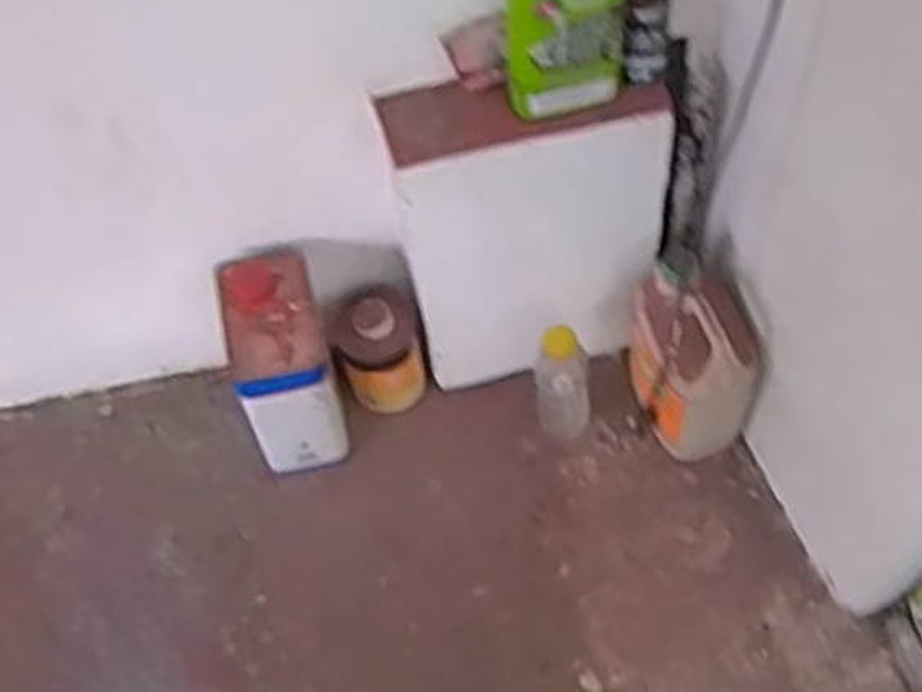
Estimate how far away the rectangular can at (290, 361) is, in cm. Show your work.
Endpoints: (253, 255), (309, 472)
Physical size ≈ 28.0 cm
Size in pixels = √((309 − 253)² + (472 − 255)²) = 224 px
Focal length ≈ 1120 px
Depth = focal length × physical size / size in pixels = 1120 × 28.0 / 224 = 140.0 cm
